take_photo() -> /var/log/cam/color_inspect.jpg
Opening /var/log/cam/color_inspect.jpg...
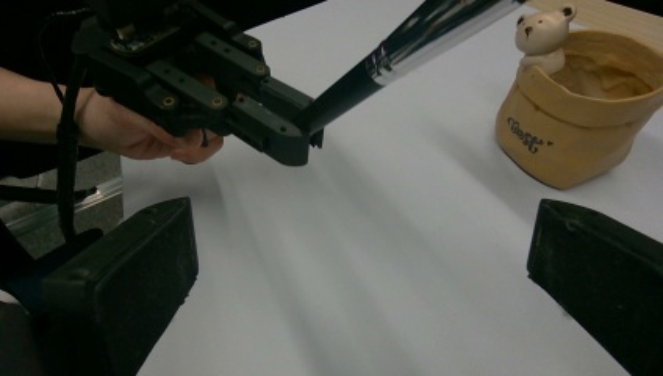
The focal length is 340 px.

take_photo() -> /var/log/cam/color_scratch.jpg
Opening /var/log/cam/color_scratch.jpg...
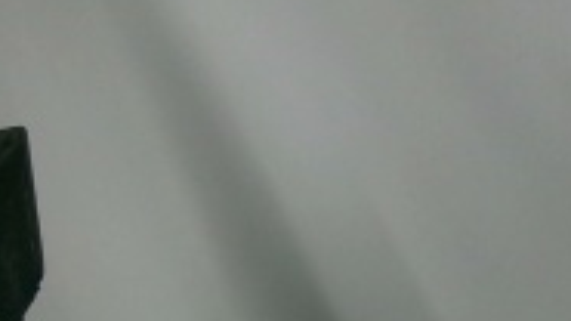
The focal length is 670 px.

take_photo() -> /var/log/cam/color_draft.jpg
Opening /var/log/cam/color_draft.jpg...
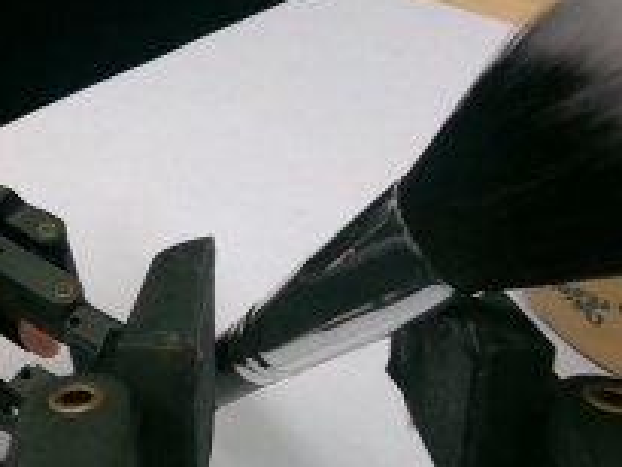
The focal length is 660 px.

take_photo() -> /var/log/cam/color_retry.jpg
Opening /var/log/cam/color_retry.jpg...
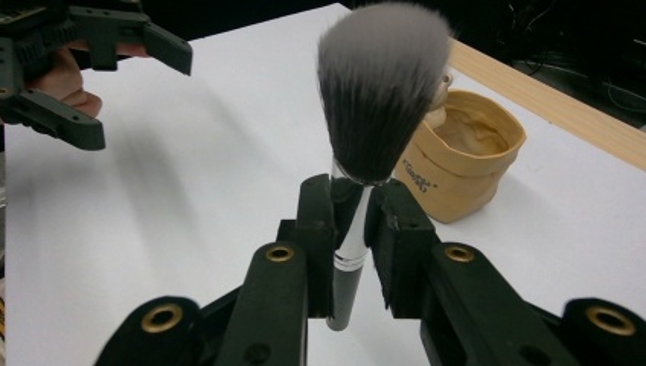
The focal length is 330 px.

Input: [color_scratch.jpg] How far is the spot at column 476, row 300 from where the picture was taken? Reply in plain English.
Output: Around 16 cm.
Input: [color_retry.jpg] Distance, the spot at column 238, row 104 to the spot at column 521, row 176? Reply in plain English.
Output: The distance is about 30 cm.
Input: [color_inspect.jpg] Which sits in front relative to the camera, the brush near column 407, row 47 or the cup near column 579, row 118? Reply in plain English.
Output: It looks like the brush is nearer.
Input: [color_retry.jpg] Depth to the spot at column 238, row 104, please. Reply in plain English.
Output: Roughly 38 cm.
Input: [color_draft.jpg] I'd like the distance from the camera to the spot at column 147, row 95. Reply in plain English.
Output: Around 49 cm.
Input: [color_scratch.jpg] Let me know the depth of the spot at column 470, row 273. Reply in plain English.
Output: Roughly 16 cm.
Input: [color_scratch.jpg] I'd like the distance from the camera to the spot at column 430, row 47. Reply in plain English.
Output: Roughly 18 cm.
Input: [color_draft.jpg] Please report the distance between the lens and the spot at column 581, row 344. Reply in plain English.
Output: Looks like 26 cm.
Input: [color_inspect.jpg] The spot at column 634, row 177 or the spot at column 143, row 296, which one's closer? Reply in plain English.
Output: That would be the spot at column 143, row 296.
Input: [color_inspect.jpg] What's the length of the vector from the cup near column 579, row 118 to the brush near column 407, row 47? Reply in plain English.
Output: Close to 15 cm.
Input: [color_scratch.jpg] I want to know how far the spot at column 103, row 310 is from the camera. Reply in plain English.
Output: Roughly 17 cm.
